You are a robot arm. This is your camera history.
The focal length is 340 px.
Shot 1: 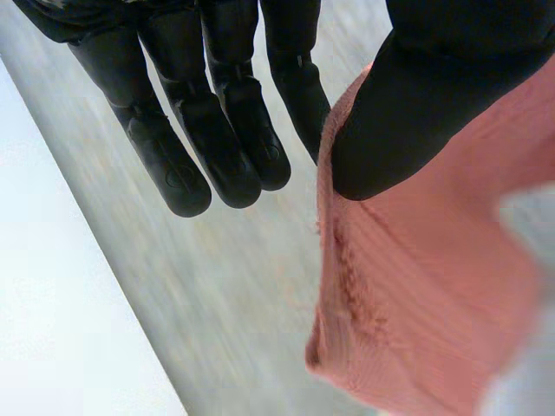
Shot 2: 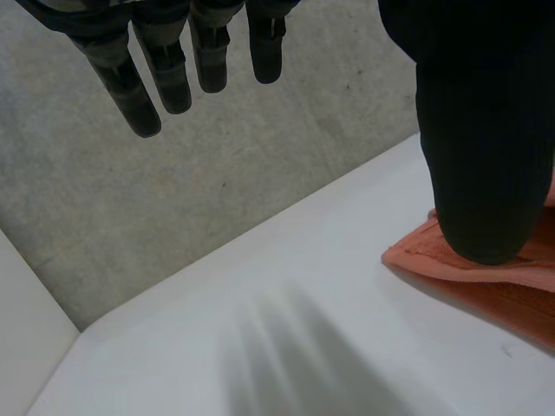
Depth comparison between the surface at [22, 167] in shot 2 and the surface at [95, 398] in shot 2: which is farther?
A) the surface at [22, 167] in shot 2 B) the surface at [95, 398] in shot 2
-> A
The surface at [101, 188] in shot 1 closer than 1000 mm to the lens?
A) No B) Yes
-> B
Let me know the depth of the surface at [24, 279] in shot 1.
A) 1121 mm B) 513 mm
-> B
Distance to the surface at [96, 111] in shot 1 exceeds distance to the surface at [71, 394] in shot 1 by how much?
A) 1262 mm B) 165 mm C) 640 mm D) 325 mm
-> B
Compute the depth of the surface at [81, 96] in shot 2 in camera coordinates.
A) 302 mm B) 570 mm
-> B
